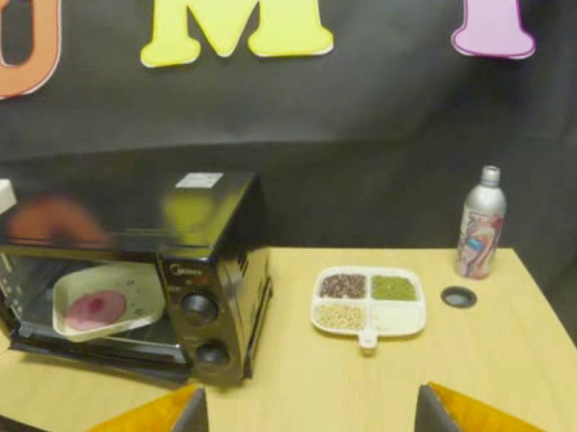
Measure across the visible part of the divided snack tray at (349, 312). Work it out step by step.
True span ~ 16.0 cm
Edges: (310, 305), (425, 310)
Span in pixels = sqrt((425 - 310)**2 + (310 - 305)**2) = 115 px
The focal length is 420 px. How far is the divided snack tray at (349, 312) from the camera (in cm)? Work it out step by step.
Distance from the camera = focal length * true span / span in pixels = 420 * 16.0 / 115 = 58.4 cm
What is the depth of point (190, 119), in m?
0.764
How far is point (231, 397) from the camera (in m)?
0.436
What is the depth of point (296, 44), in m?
0.692
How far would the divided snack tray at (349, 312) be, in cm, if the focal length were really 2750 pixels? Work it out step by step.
Distance from the camera = focal length * true span / span in pixels = 2750 * 16.0 / 115 = 382.6 cm
